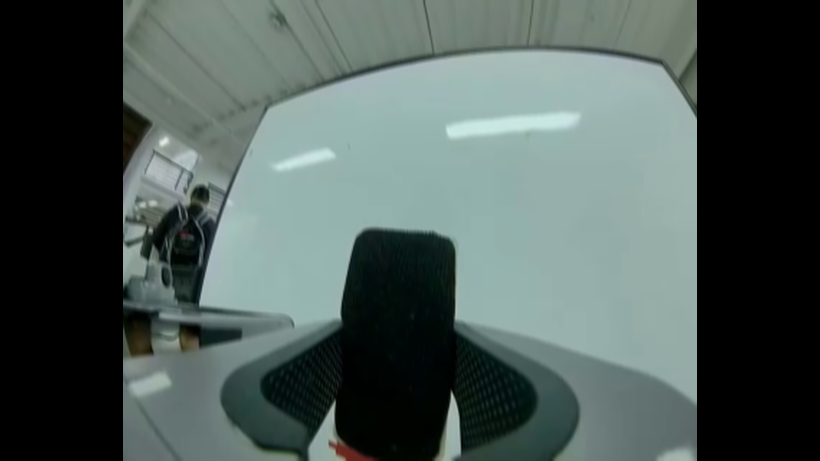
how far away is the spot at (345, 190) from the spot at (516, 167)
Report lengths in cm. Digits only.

28.0

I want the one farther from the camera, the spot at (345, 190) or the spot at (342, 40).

spot at (342, 40)

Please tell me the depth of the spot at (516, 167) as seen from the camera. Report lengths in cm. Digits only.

29.2

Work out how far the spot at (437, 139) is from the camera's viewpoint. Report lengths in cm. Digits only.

34.4

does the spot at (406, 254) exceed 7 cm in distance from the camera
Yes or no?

Yes.

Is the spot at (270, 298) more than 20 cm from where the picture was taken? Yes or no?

Yes.

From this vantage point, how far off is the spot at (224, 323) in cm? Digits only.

11.4

